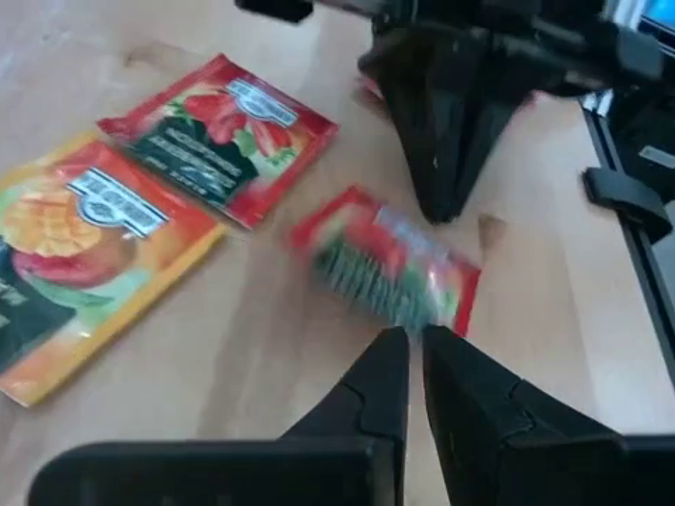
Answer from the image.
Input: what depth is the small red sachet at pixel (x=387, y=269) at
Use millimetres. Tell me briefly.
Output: Somewhere near 152 mm.
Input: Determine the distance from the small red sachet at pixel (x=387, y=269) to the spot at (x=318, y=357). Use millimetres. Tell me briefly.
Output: I get 37 mm.
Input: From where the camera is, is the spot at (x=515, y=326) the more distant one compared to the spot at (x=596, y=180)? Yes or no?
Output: No
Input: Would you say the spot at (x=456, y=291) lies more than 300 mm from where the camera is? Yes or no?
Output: No
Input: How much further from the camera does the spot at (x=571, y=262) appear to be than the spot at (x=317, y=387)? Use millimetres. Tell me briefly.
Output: The spot at (x=571, y=262) is farther by 68 mm.
